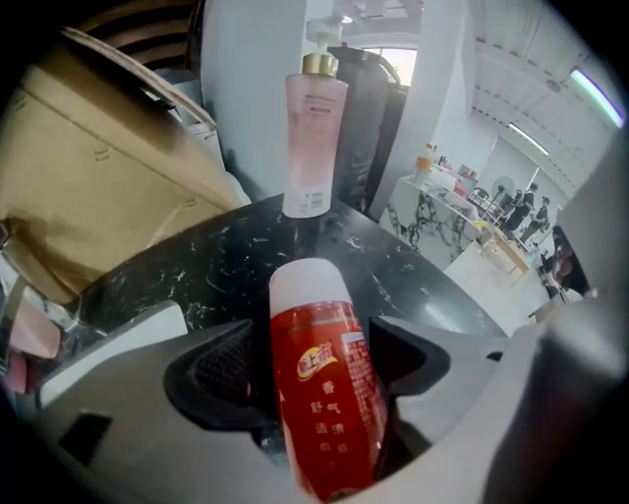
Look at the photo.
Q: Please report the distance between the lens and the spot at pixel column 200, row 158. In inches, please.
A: Estimated at 7.8 inches.
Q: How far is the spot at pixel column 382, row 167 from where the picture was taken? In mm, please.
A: About 1093 millimetres from the camera.
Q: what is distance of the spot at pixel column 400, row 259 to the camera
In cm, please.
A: That's 19.0 centimetres.
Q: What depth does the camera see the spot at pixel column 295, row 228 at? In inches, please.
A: It's 8.4 inches away.
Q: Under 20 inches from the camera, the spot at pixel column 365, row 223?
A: yes
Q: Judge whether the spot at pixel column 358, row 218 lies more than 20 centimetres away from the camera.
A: yes
